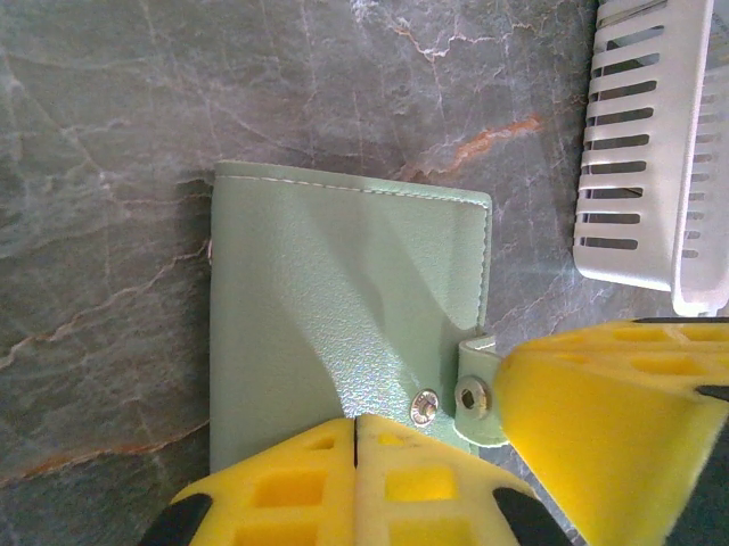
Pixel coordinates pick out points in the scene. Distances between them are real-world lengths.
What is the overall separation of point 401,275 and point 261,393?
0.038 meters

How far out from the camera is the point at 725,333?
0.308 ft

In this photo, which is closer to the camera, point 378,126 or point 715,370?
point 715,370

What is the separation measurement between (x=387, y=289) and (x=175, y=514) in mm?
56

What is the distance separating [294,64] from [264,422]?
0.073 m

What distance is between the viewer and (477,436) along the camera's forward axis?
0.334ft

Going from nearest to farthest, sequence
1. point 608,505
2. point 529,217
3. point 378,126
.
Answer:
point 608,505
point 378,126
point 529,217

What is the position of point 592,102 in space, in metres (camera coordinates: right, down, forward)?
(0.095, -0.069, 0.180)

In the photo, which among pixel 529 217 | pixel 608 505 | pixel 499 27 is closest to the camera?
pixel 608 505

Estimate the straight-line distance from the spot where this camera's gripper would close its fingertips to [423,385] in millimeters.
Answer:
20

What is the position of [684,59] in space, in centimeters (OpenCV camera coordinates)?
(11.1, -7.3, 15.2)

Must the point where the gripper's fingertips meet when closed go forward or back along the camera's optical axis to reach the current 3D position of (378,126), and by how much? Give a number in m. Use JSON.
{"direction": "forward", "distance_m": 0.019}

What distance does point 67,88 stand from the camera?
69mm

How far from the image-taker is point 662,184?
15.7cm

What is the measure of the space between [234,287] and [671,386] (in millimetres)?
73

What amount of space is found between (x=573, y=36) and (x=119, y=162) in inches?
6.88

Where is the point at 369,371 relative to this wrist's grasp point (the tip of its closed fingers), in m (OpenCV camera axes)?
(0.001, -0.014, 0.001)

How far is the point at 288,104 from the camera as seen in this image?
0.312ft

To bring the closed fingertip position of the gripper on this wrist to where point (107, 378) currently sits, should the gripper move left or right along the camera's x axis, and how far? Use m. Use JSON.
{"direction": "left", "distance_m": 0.045}

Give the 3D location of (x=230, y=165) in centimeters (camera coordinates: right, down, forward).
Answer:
(-2.2, -1.8, 7.6)

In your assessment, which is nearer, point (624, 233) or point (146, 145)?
point (146, 145)

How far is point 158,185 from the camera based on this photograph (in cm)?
8.0

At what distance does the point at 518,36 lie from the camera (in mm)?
149

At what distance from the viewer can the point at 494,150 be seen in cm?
14.6

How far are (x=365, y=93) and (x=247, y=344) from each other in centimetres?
6.7

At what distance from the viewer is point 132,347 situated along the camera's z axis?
7.9 cm

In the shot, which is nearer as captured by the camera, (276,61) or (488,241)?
(276,61)
